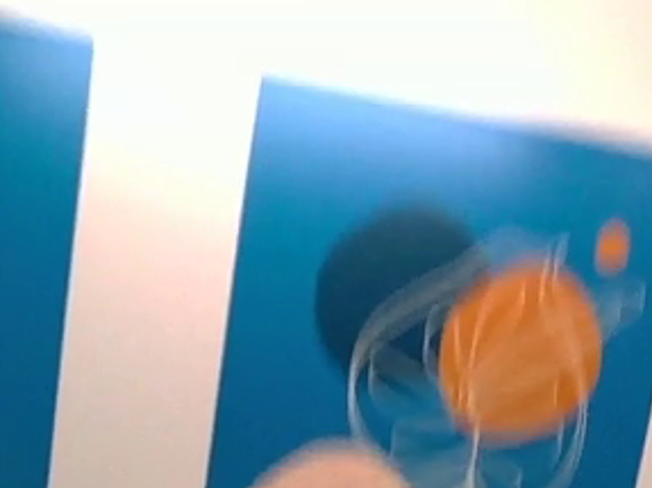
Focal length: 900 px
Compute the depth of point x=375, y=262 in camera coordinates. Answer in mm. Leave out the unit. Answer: 751
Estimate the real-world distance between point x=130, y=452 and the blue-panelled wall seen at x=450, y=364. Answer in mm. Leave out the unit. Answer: 280
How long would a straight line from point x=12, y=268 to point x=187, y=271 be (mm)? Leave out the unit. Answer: 129
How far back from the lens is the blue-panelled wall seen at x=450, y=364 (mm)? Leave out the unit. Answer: 775
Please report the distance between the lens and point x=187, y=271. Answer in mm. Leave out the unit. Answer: 715
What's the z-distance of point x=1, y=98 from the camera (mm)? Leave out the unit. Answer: 672
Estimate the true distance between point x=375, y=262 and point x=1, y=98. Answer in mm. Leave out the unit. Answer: 310
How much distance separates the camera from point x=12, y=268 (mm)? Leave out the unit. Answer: 684
